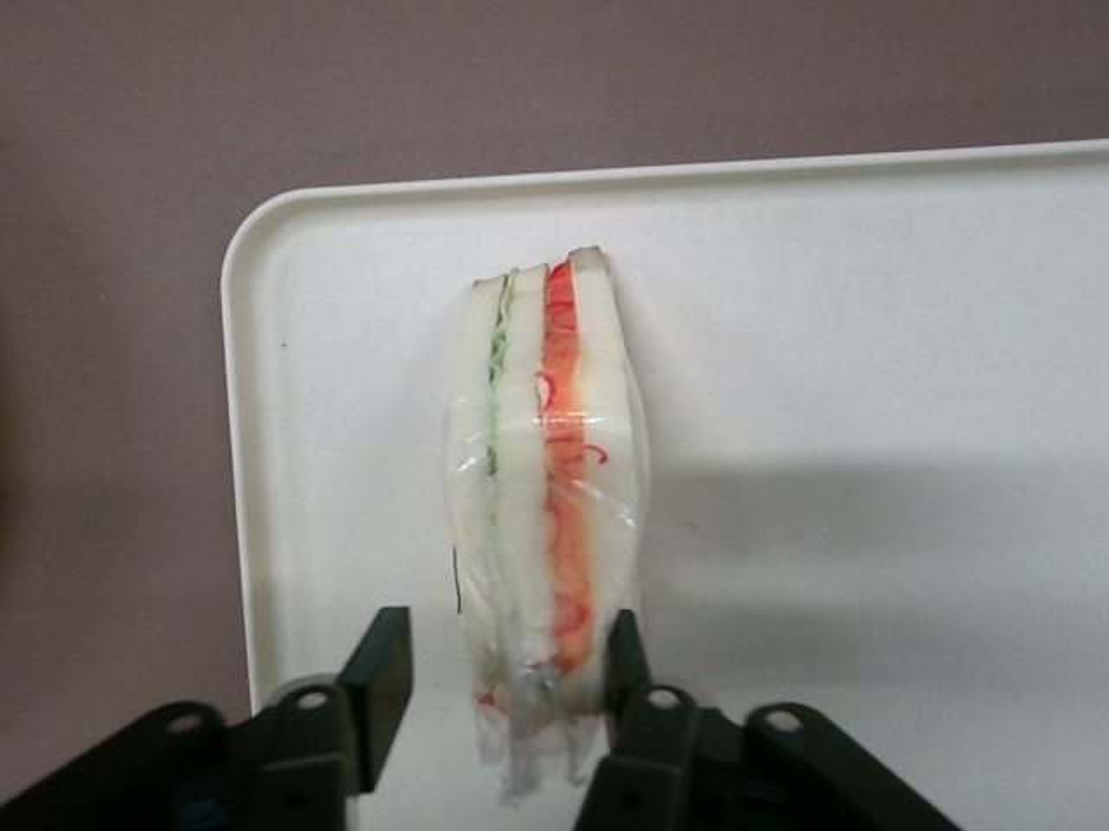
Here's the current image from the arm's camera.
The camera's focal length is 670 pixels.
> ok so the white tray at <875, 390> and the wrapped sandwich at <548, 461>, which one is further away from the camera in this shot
The white tray is farther.
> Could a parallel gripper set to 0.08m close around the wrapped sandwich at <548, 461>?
yep
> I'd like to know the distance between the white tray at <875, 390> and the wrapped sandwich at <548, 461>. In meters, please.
About 0.122m.
